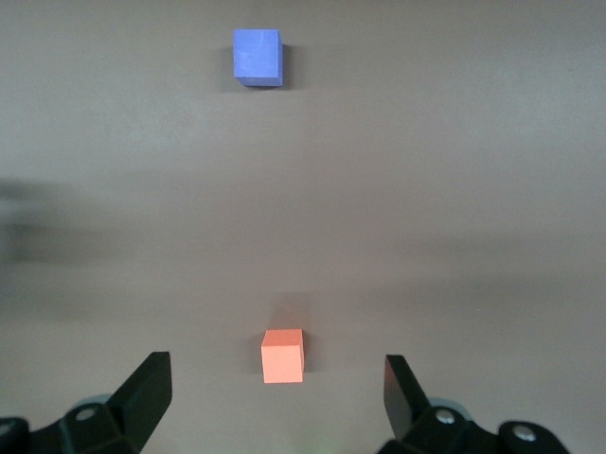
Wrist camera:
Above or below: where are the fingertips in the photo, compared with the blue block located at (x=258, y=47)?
below

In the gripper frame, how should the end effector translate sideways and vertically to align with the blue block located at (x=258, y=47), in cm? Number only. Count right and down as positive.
(-4.9, -26.1)

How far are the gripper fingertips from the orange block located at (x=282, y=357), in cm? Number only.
42.8

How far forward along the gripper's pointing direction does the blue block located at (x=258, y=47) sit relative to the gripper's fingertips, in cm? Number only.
35.3

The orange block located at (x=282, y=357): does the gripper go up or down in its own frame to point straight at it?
down

